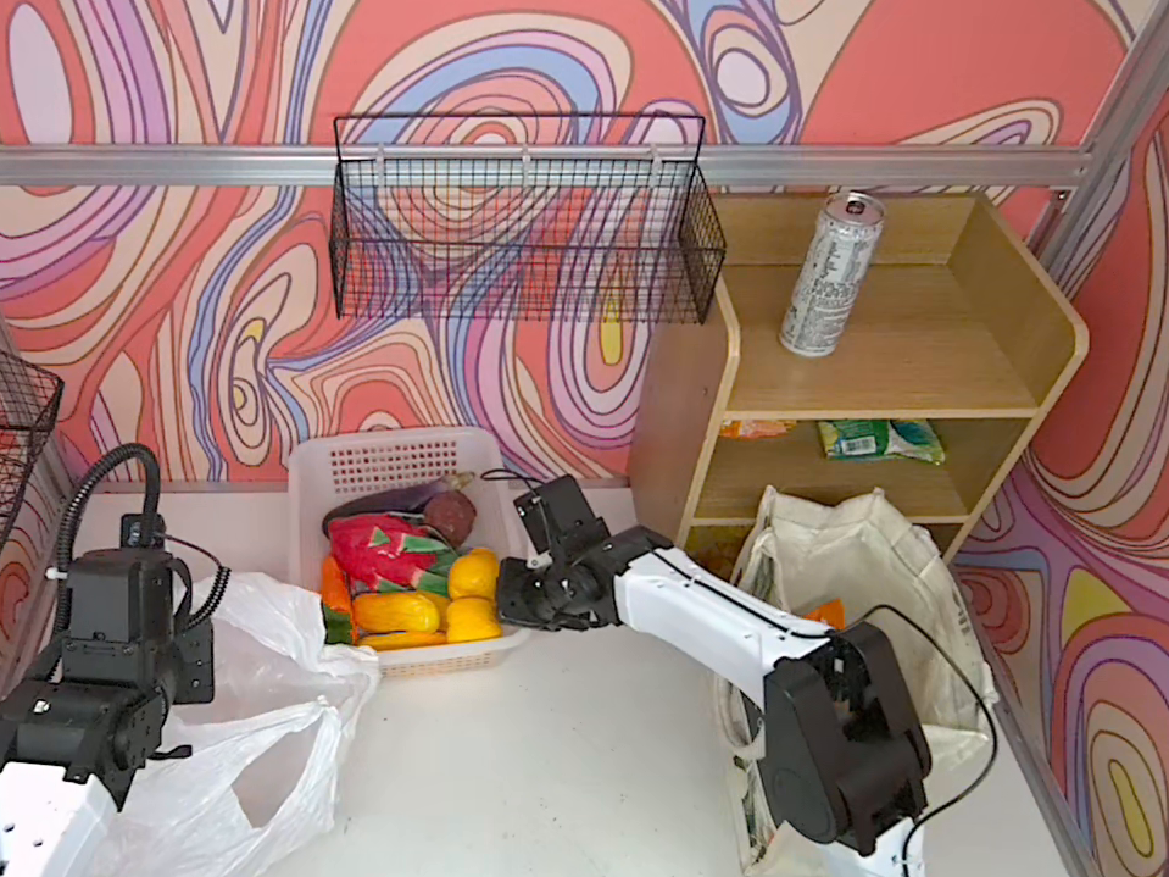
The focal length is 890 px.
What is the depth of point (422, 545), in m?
1.051
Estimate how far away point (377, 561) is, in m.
1.050
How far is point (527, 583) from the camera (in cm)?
91.7
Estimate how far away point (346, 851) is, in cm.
91.9
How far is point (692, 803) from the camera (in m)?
0.937
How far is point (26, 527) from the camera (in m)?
1.181
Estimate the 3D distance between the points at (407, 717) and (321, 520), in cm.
29.4
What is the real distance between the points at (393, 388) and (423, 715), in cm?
43.7
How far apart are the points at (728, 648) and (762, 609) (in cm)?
3.9
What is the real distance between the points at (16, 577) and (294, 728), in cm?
59.9
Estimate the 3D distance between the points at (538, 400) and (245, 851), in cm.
71.4
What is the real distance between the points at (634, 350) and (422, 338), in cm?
27.1
